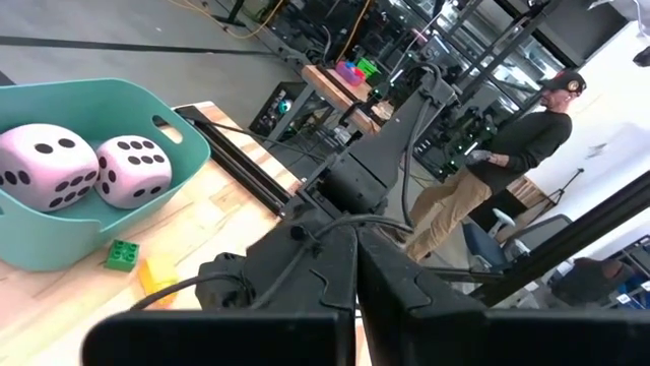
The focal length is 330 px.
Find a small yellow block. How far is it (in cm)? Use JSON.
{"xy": [156, 270], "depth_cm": 41.7}
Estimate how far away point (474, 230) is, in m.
2.88
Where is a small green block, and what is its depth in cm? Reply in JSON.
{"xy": [123, 253], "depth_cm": 41.5}
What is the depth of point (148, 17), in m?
2.93
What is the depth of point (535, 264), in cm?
59.7
